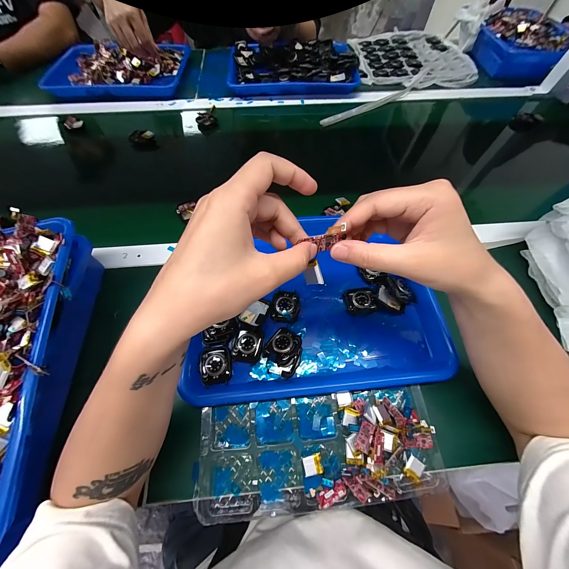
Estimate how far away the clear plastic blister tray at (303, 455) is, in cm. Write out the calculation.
Opposite edges: (196, 468), (436, 441)
True size ≈ 26.8 cm
Size in pixels = √((436 - 196)² + (468 - 441)²) = 242 px
Focal length ≈ 240 px
Depth = focal length × true size / size in pixels = 240 × 26.8 / 242 = 26.6 cm
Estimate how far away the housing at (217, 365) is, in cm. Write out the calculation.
Opposite edges: (215, 346), (215, 384)
True size ≈ 4.7 cm
Size in pixels = 384 - 346 = 38 px
Depth = focal length × true size / size in pixels = 240 × 4.7 / 38 = 29.7 cm
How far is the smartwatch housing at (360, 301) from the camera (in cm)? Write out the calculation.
Opposite edges: (343, 301), (377, 301)
True size ≈ 4.8 cm
Size in pixels = 377 - 343 = 34 px
Depth = focal length × true size / size in pixels = 240 × 4.8 / 34 = 33.9 cm
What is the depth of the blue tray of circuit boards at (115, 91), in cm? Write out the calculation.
Opposite edges: (42, 75), (183, 75)
True size ≈ 37.1 cm
Size in pixels = 183 - 42 = 141 px
Depth = focal length × true size / size in pixels = 240 × 37.1 / 141 = 63.1 cm
